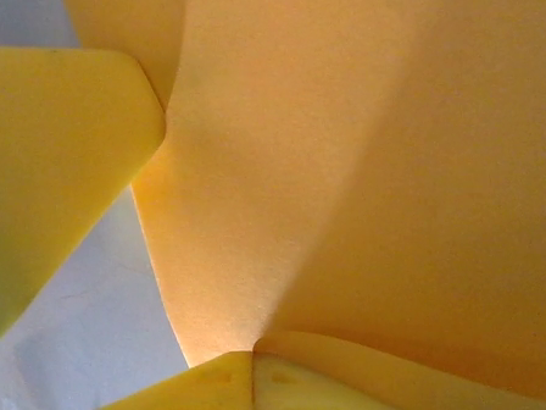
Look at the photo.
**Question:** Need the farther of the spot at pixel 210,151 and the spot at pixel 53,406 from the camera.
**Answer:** The spot at pixel 53,406.

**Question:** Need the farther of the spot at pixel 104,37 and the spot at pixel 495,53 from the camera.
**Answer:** The spot at pixel 104,37.

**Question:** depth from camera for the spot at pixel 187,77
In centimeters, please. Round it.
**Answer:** 8 cm.

